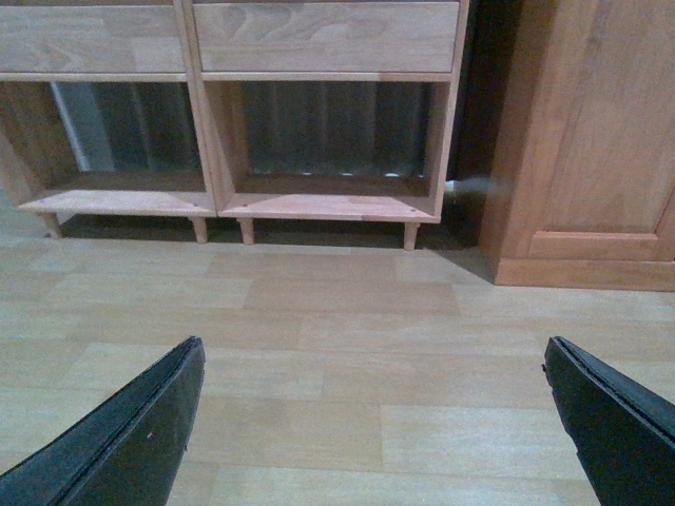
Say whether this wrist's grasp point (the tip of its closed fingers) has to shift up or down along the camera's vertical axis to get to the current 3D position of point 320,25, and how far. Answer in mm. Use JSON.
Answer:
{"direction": "up", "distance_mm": 513}

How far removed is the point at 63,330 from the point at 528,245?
1064mm

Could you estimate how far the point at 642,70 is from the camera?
80.7 cm

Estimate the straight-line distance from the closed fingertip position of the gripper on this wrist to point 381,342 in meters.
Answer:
0.792

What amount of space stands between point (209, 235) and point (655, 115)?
110.4cm

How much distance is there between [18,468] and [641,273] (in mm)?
1245

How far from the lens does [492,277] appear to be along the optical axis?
1.061 metres

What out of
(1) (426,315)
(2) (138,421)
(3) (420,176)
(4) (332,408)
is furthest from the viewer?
(3) (420,176)

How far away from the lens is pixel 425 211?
3.777 ft

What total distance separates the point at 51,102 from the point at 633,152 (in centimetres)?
152.5

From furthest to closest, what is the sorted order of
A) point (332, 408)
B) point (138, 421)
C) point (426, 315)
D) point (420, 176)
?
1. point (420, 176)
2. point (426, 315)
3. point (332, 408)
4. point (138, 421)

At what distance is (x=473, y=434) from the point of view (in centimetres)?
68.6

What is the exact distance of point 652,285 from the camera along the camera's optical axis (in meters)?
1.032

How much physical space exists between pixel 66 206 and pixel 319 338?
2.779 feet

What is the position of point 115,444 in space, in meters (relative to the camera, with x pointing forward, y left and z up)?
(0.067, 0.036, -0.030)

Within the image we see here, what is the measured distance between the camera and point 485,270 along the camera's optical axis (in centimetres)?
108.8

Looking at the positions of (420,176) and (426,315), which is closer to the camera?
(426,315)

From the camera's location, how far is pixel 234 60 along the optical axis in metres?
0.936

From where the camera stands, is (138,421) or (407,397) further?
(407,397)

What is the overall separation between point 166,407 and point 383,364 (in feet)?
2.538

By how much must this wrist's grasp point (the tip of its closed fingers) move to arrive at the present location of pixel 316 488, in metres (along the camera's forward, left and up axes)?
(0.512, 0.038, -0.317)

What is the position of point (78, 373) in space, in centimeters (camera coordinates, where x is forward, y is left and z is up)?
(79.1, 49.1, -22.1)

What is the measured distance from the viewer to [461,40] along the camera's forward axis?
2.893 ft

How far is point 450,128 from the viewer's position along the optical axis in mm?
968

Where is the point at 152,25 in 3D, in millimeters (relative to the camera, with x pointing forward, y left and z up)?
(903, 401, 504)

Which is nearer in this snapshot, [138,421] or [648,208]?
[138,421]

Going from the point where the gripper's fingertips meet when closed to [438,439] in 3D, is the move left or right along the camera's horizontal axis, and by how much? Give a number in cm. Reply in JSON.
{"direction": "right", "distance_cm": 15.7}
